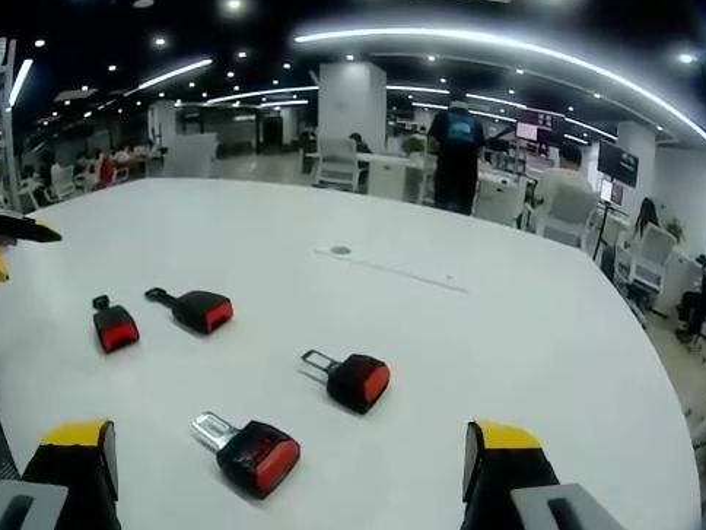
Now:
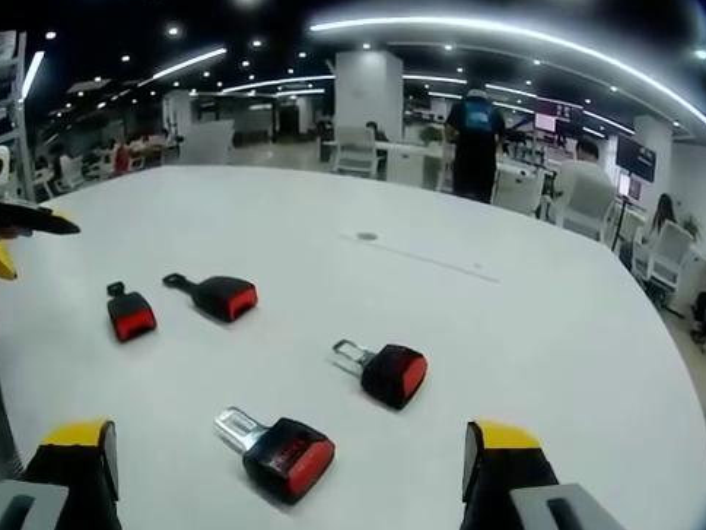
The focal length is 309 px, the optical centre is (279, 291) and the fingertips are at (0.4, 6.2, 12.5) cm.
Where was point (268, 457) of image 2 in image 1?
[239, 455]
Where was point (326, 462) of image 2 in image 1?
[292, 460]
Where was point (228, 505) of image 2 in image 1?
[204, 500]
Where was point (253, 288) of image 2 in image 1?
[228, 302]
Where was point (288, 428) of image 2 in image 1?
[257, 430]
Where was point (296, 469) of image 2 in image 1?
[264, 466]
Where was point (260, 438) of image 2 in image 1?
[232, 439]
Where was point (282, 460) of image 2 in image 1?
[250, 458]
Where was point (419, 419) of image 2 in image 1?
[383, 423]
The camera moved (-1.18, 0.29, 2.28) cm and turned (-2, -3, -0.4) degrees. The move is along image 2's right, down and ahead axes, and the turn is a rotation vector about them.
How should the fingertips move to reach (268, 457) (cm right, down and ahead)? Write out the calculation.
Match in image 1: (239, 455)
Lens distortion: too large to triangulate
Depth by eye ~ 17.8 cm
Right of the camera ~ -0.7 cm
Down from the camera ~ 10.6 cm
From the fingertips = (right, down, depth) - fingertips = (-0.7, 10.6, 17.8) - (0.4, 6.2, 12.5) = (-1.1, 4.4, 5.3) cm
Between the fingers? no
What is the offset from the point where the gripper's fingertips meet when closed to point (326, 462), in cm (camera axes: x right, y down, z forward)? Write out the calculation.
Match in image 1: (292, 460)
Lens distortion: too large to triangulate
Depth by eye ~ 18.3 cm
Right of the camera ~ 3.1 cm
Down from the camera ~ 11.4 cm
From the fingertips = (right, down, depth) - fingertips = (3.1, 11.4, 18.3) - (0.4, 6.2, 12.5) = (2.7, 5.2, 5.8) cm
Between the fingers? no
